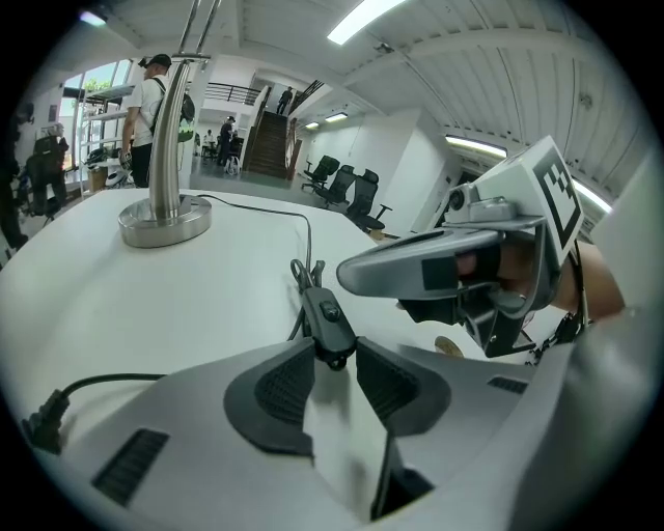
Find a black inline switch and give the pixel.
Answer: x=329, y=315
